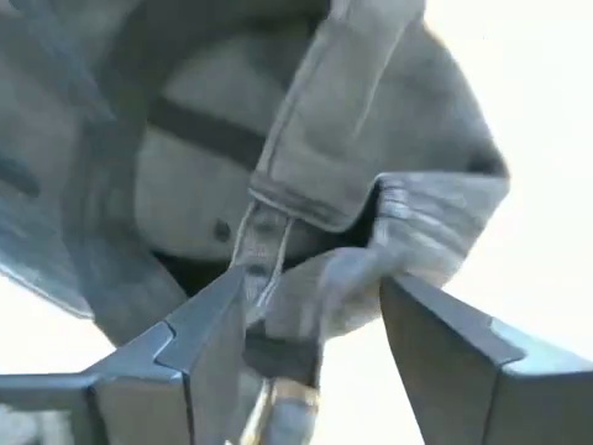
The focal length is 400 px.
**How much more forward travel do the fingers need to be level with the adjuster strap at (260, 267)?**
2.3 centimeters

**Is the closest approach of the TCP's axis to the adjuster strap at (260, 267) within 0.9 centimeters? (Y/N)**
N

